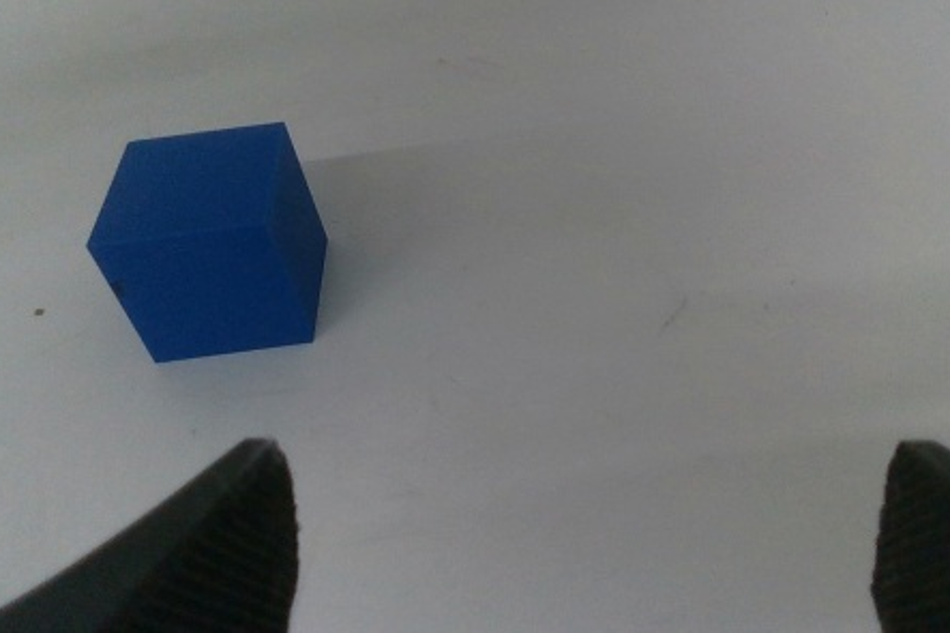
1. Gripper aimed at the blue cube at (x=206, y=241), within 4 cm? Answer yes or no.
No.
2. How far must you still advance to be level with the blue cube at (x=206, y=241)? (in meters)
Roughly 0.159 m.
